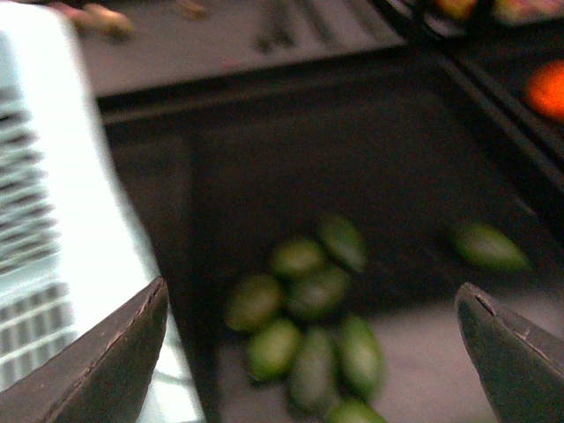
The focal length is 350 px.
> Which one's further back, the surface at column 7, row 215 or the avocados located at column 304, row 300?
The avocados located at column 304, row 300.
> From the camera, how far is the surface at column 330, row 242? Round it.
22 in.
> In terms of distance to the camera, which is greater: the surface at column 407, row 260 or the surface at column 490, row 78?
The surface at column 490, row 78.
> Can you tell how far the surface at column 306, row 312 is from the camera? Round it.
19 in.
